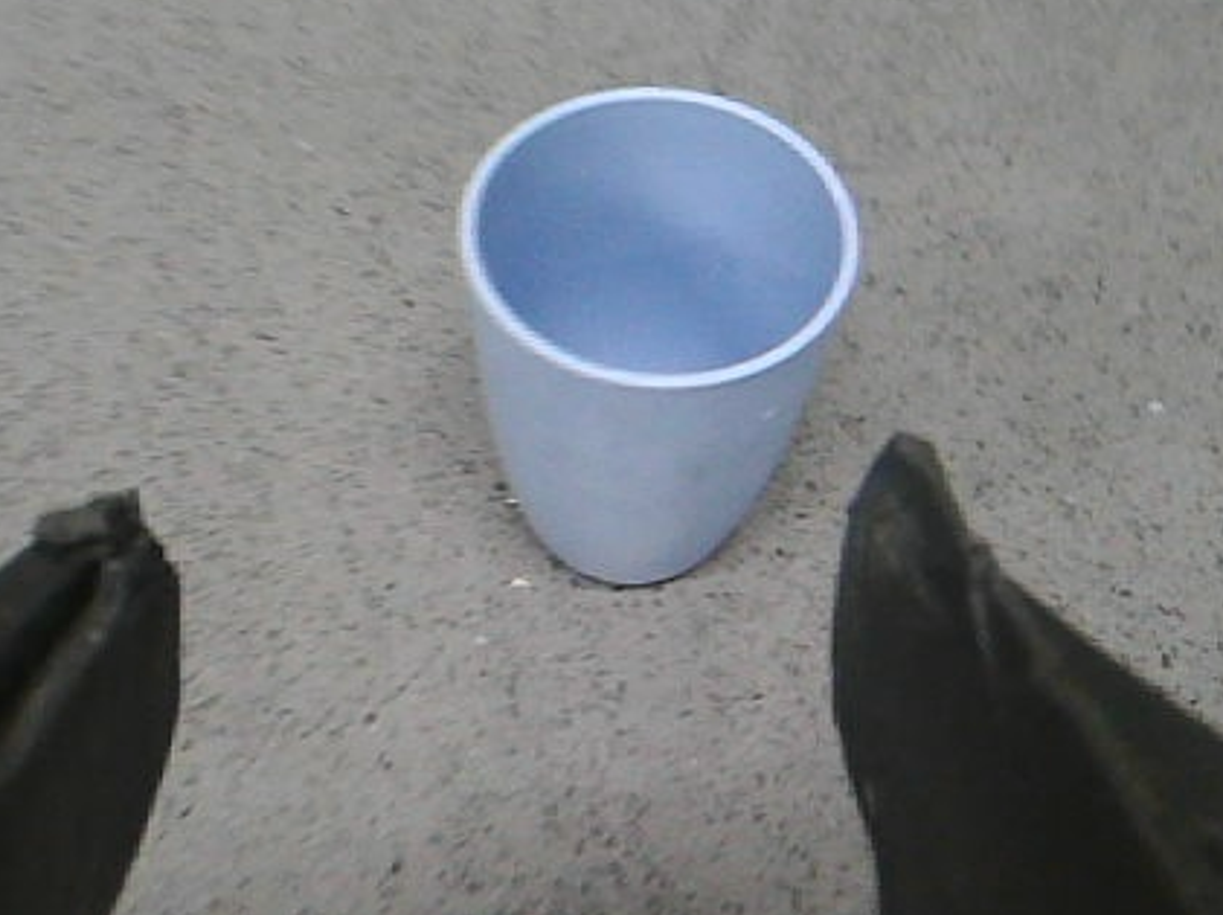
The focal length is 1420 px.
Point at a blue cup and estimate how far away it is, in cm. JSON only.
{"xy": [660, 236], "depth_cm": 33.6}
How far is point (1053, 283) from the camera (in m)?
0.410
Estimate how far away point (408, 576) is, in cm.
35.3
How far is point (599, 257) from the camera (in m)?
0.339
